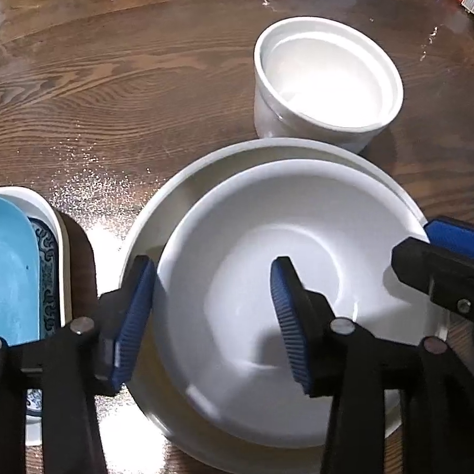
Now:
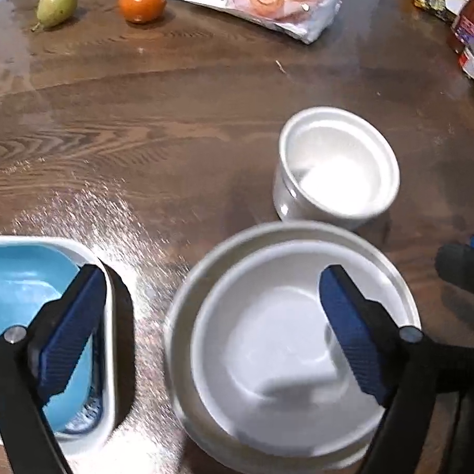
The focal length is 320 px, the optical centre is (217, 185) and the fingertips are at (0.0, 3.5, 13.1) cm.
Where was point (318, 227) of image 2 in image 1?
[305, 145]
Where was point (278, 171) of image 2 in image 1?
[256, 85]
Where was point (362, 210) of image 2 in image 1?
[361, 124]
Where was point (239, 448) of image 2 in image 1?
[224, 441]
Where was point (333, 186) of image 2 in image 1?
[326, 99]
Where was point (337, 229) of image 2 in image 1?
[329, 146]
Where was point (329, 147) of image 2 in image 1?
[317, 59]
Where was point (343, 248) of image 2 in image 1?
[338, 167]
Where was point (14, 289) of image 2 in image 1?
out of view
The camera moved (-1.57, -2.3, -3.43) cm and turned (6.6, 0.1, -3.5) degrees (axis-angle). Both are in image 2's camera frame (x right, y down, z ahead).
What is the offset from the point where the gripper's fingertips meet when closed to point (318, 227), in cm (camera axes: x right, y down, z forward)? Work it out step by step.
Same point in image 1: (305, 145)
Lens distortion: too large to triangulate
Estimated depth ≈ 17.2 cm
Right of the camera ≈ 5.6 cm
Down from the camera ≈ 2.4 cm
Offset = (right, down, depth) - fingertips = (5.6, 2.4, 17.2) - (0.0, 3.5, 13.1) = (5.6, -1.1, 4.1) cm
Between the fingers? no
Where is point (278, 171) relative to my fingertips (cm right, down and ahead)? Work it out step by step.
Same point in image 1: (256, 85)
Lens distortion: too large to triangulate
Estimated depth ≈ 20.4 cm
Right of the camera = (x - centre x) * depth / focal length = (278 - 217) * 20.4 / 320 = 3.9 cm
Down from the camera = (y - centre y) * depth / focal length = (171 - 185) * 20.4 / 320 = -0.9 cm
Offset = (right, down, depth) - fingertips = (3.9, -0.9, 20.4) - (0.0, 3.5, 13.1) = (3.9, -4.4, 7.3) cm
Between the fingers? no
